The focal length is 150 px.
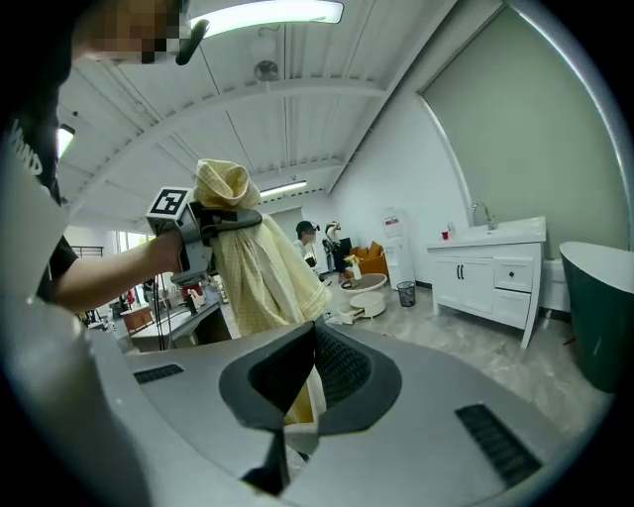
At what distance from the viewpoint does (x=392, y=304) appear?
1.884 meters

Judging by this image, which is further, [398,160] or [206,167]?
[398,160]

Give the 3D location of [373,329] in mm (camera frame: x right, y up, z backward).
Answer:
(644, -877, -1505)

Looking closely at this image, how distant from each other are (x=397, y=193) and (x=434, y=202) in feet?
2.252

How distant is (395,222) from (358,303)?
1.353 m

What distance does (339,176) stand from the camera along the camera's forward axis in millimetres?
3867

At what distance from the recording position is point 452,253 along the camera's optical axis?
1023mm

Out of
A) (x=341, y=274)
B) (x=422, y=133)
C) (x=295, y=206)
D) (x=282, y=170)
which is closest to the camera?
(x=422, y=133)

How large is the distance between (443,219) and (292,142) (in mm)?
2643

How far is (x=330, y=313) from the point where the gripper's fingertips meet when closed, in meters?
2.255

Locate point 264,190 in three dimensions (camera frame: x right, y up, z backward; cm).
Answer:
(-117.2, 137.8, -319.1)

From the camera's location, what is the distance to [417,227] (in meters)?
1.911

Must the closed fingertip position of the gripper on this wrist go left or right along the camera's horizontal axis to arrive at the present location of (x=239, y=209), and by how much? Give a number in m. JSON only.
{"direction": "left", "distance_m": 0.128}

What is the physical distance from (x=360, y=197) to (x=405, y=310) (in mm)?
2554

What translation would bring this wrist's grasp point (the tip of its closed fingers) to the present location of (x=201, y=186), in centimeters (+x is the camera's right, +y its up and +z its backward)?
(-16.6, 15.0, -7.7)

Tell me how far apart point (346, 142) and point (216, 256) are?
342.0cm

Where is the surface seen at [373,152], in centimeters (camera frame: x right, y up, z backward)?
(103.5, 176.3, -232.0)

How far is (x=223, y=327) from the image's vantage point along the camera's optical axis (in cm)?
140.1

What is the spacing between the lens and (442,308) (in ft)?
4.347

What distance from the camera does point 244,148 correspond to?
6.849ft

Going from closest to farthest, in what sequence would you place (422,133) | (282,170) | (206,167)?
1. (206,167)
2. (422,133)
3. (282,170)

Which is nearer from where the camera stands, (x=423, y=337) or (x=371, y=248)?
(x=423, y=337)

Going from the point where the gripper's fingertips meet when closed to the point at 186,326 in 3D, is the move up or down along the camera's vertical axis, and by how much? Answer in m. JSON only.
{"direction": "down", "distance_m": 0.529}

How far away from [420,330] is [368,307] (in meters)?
0.636

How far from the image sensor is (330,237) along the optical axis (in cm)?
357.6

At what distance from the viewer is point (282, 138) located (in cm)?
215.0

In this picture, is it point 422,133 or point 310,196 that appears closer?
point 422,133
